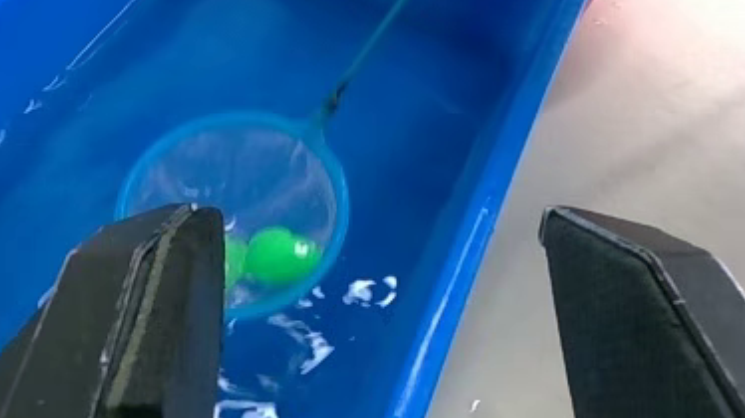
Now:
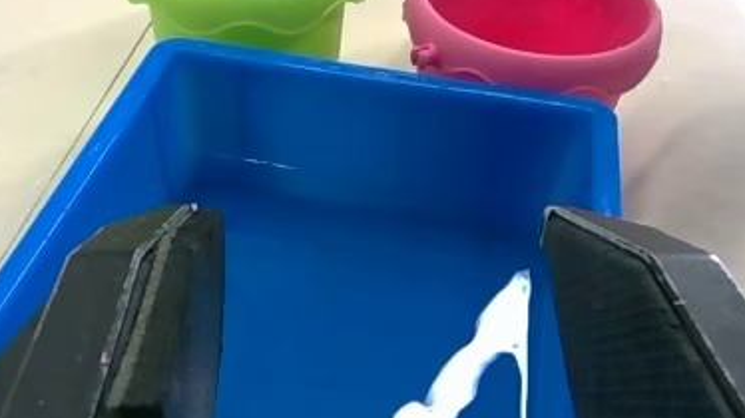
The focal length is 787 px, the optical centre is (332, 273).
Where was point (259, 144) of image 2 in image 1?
out of view
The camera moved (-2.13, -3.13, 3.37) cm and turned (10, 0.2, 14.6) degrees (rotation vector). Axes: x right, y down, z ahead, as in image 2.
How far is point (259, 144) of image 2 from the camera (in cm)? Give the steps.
Match in image 1: out of view, so can't triangulate
Depth ≈ 34.2 cm
